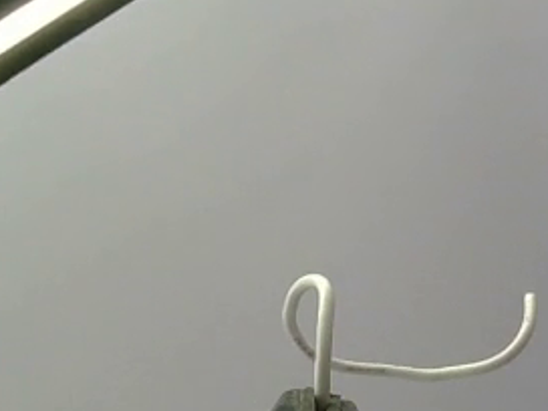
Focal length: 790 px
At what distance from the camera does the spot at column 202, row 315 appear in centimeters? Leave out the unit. 57.3
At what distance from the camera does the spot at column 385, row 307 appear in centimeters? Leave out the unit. 57.9
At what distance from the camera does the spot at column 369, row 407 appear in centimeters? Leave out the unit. 55.2
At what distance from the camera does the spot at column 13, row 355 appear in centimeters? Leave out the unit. 56.0
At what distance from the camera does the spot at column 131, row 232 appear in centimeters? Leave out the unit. 59.5
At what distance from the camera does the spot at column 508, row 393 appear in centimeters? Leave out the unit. 56.0
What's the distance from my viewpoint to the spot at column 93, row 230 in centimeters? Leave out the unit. 59.5
